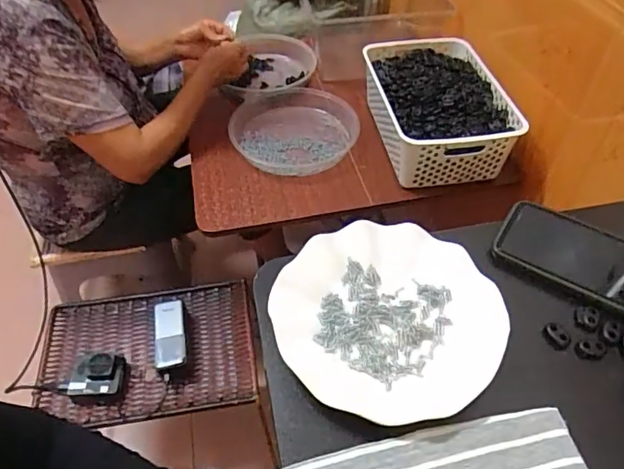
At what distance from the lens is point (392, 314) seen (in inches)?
16.46

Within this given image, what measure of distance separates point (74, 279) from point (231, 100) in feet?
1.81

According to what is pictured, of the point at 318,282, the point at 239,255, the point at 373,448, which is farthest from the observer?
the point at 239,255

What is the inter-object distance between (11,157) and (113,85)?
0.22 meters

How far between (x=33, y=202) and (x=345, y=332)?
76.3cm

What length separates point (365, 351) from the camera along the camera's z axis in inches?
15.57

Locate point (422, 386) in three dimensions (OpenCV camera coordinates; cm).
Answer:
(8.4, 11.6, 37.5)

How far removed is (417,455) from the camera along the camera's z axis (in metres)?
0.34

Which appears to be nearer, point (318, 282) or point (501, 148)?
point (318, 282)

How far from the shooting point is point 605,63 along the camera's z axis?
66.6 centimetres

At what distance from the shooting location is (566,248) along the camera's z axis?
610 mm

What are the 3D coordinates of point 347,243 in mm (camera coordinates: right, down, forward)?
(33, 9, 458)

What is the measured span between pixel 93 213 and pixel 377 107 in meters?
0.57

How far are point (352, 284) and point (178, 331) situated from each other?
503 mm

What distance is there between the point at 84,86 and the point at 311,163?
382 mm

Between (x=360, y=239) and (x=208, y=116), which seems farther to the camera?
(x=208, y=116)

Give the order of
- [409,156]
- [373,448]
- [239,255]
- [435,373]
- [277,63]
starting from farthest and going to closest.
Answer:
[239,255] > [277,63] > [409,156] > [435,373] > [373,448]

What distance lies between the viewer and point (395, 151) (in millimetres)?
838

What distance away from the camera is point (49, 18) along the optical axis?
2.369ft

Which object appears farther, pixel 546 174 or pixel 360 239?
pixel 546 174

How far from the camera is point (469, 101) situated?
0.82m

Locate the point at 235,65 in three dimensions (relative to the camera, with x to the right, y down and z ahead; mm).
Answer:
(-149, -331, 952)

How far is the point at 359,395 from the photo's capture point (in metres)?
0.36
